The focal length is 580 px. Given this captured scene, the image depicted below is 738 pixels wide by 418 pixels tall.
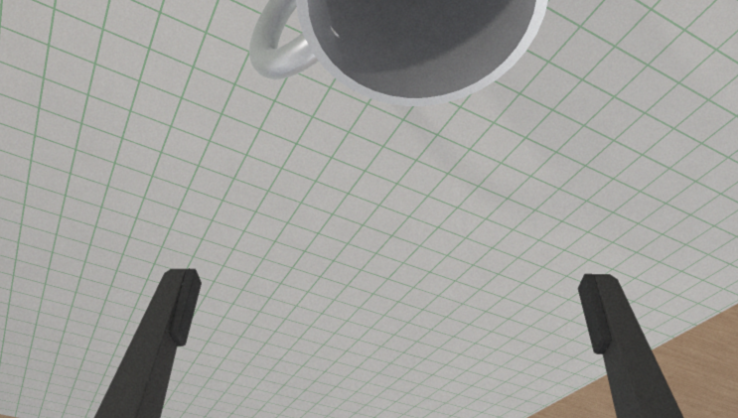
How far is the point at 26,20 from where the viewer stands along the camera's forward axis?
0.264m

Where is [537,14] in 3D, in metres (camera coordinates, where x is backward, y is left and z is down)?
(-0.152, -0.045, -0.052)

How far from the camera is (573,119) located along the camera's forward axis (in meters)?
0.304

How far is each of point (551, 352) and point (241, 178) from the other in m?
0.306

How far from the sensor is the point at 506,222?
1.199ft

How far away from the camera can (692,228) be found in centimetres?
36.8

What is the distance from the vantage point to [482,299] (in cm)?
42.9

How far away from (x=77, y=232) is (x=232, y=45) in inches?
7.45

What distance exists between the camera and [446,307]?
1.437ft

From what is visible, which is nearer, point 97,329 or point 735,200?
point 735,200

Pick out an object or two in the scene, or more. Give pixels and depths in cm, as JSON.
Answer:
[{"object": "mug", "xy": [404, 24], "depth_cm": 20.2}]

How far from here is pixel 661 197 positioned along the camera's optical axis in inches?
13.64

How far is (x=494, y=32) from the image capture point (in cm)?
17.5

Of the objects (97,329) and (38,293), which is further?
(97,329)

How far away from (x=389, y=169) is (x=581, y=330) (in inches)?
9.22

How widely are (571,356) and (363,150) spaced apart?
0.953 feet

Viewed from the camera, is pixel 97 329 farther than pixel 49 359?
No

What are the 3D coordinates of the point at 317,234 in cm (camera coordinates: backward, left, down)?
(-37.6, 3.4, 1.7)
